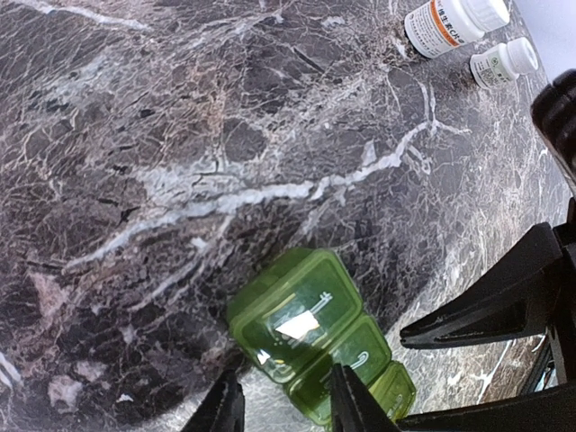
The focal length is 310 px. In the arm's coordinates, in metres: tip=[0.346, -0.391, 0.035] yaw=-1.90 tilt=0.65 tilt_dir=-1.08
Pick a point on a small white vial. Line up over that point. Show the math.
Small white vial: pixel (495, 67)
Where the gripper would land: (287, 381)
Gap right in the image ≈ 0.167 m
Gap up in the image ≈ 0.161 m
Image right, in the arm's axes = (cos(yaw), sin(yaw)) = (cos(-1.90), sin(-1.90)) = (-0.323, -0.946)
Image up, in the arm's axes = (-sin(yaw), cos(yaw)) = (0.946, -0.323)
Move = gap right · image right + gap up · image up = 0.167 · (-0.323, -0.946) + 0.161 · (0.946, -0.323) = (0.098, -0.210) m
New position = tip + move = (0.346, -0.391) + (0.098, -0.210) = (0.444, -0.601) m
Distance to move = √(0.098² + (-0.210)²) = 0.232 m
Already lined up (within 0.02 m)? 0.232 ≥ 0.02, so no
